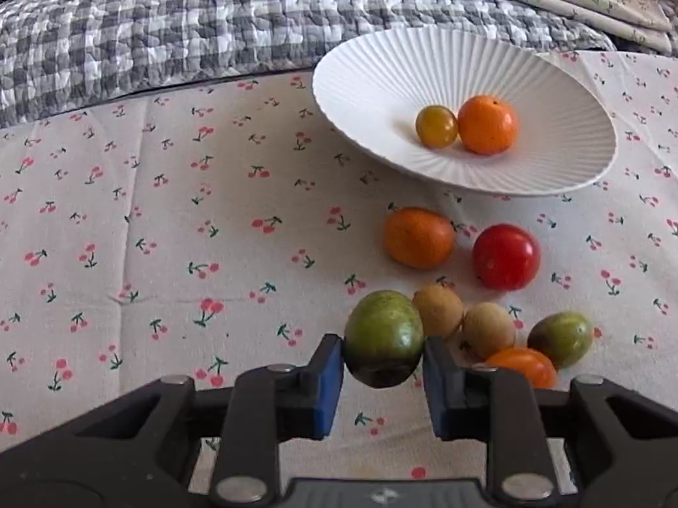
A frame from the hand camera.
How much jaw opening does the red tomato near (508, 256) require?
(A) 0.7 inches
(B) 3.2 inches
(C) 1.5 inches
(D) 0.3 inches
(C)

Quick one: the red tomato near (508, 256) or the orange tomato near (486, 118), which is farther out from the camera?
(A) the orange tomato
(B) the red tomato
(A)

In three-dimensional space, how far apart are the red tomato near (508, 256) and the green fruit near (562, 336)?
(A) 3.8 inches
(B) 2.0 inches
(B)

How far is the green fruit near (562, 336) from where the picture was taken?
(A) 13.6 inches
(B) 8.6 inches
(B)

